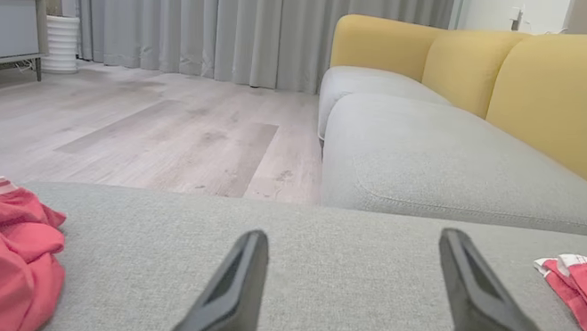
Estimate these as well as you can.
Q: quick q: the surface at (548, 28) under 400 centimetres from the cam? Reply YES or NO.
A: YES
Q: how far is it the surface at (548, 28) to the surface at (497, 119)
(in centimetres) No need to be exact. Don't use digits.
A: sixty-seven centimetres
Q: Tell me the distance between the camera and the surface at (515, 261). (in centimetres) No need to be exact. Don't use digits.
A: thirty-nine centimetres
